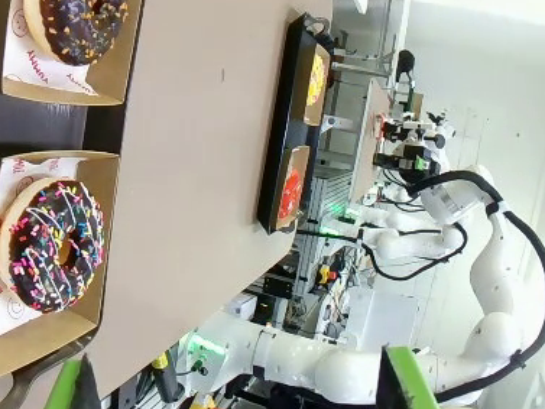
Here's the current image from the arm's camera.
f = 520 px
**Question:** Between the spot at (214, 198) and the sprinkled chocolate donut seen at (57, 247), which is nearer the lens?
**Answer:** the sprinkled chocolate donut seen at (57, 247)

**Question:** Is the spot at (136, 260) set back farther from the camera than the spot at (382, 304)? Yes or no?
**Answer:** no

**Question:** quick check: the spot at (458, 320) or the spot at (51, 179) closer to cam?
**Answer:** the spot at (51, 179)

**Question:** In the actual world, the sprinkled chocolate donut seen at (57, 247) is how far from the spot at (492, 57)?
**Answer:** 455.3 cm

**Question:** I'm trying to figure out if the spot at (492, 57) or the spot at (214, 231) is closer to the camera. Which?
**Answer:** the spot at (214, 231)

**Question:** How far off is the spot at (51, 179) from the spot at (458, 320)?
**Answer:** 432.3 cm

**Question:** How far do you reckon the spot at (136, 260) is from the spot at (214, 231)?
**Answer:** 20.6 cm

